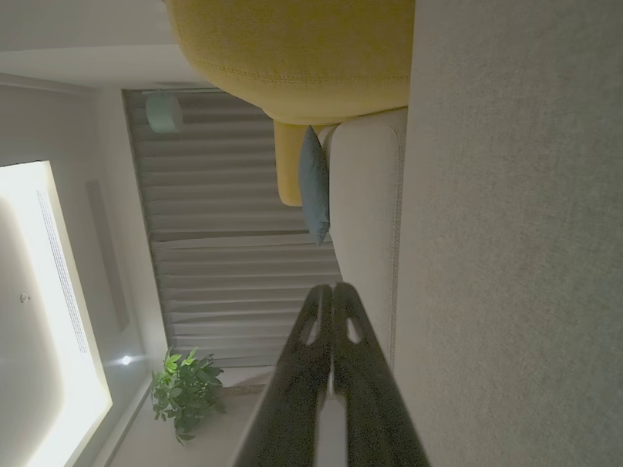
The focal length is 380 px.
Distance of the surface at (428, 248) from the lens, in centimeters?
Roughly 31.1 centimeters from the viewpoint.

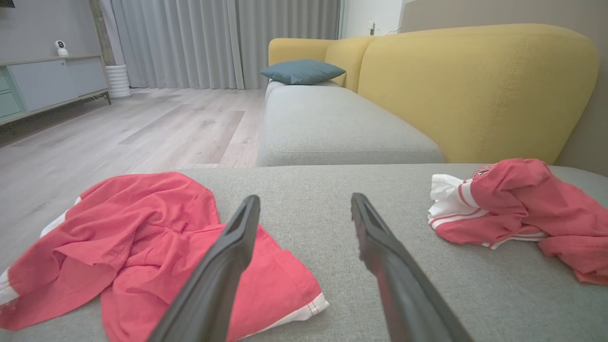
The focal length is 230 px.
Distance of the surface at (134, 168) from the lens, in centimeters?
Roughly 118.0 centimeters from the viewpoint.

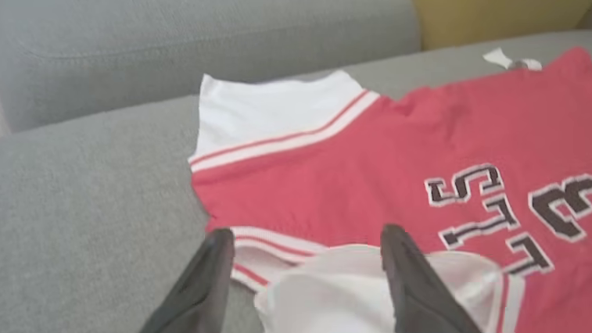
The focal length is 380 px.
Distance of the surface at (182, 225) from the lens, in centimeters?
Roughly 21.7 centimeters from the viewpoint.

